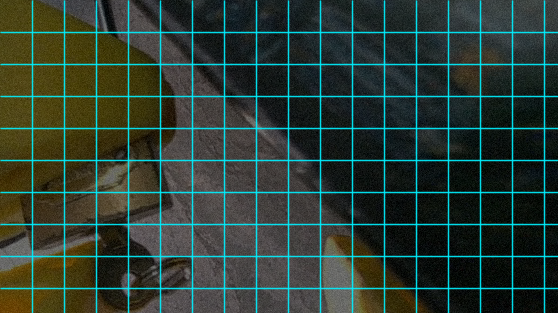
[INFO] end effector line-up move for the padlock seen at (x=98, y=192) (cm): 2.5 to the left, 1.9 up
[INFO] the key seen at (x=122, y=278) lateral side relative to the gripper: left
